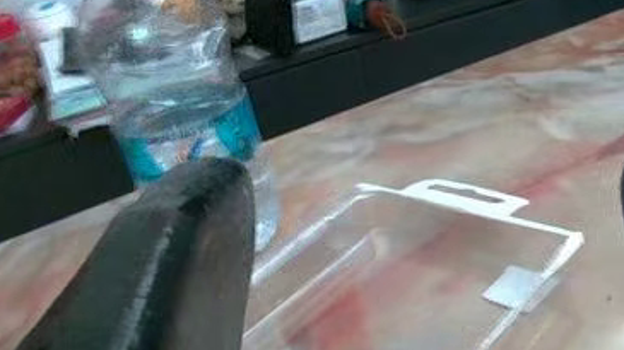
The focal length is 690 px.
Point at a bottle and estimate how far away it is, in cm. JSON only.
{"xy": [153, 46], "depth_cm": 23.4}
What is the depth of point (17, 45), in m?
1.034
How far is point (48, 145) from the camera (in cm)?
90.2
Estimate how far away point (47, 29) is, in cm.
109.8
